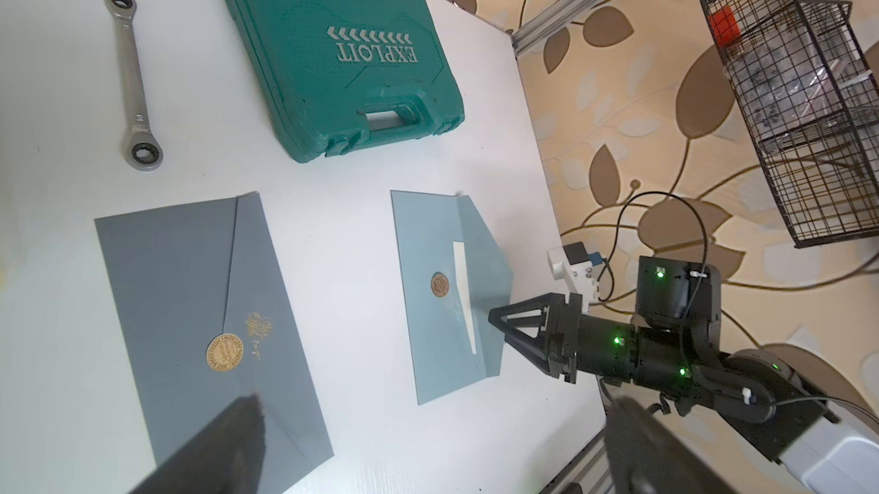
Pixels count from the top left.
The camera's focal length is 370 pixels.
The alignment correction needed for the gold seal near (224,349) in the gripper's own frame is 16.1 cm to the left and 13.1 cm down.
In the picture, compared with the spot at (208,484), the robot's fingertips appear higher.
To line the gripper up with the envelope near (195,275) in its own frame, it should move 18.3 cm to the left and 8.3 cm down.
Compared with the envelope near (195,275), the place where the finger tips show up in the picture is lower.
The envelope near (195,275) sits 26.2 cm from the gripper's fingertips.
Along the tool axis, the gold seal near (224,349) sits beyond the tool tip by 14.4 cm.
